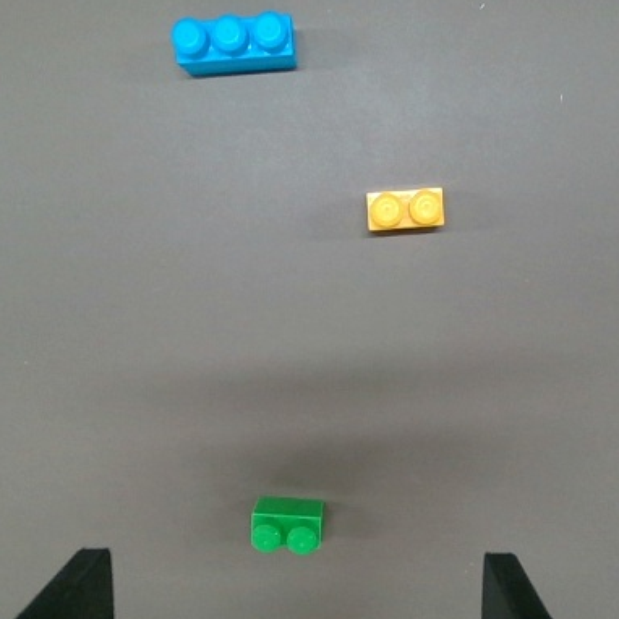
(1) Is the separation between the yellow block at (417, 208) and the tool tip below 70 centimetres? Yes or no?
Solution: Yes
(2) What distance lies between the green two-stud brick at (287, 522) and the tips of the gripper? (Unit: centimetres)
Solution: 42.4
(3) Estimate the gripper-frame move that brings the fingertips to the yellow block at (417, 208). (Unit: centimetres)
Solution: right by 7.2, up by 12.9, forward by 36.3
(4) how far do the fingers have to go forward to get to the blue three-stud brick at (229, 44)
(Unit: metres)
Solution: 0.349
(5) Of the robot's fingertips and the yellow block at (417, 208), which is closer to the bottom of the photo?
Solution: The robot's fingertips
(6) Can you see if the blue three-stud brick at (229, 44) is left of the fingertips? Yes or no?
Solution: Yes
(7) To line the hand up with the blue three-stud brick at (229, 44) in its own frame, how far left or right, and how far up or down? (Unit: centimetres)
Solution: left by 7.7, up by 25.5
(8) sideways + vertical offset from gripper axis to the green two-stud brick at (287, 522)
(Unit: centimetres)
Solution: left by 3.8, down by 15.0
